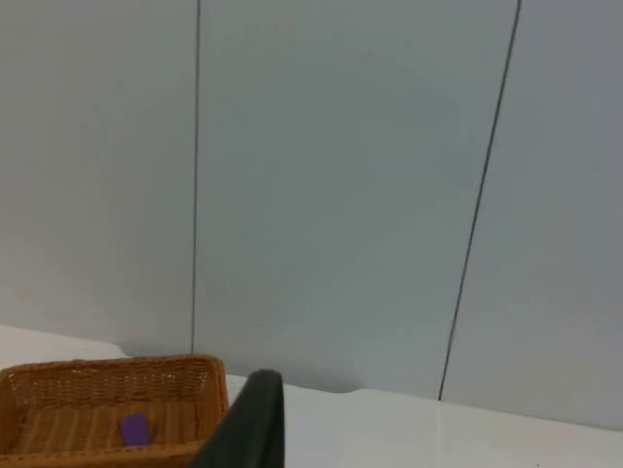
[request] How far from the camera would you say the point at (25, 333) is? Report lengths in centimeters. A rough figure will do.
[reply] 102
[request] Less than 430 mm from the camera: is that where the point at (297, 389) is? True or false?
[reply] false
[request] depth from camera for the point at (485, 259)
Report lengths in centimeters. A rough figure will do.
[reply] 83
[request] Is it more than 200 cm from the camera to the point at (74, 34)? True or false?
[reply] false
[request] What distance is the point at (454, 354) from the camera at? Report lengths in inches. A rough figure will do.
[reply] 35
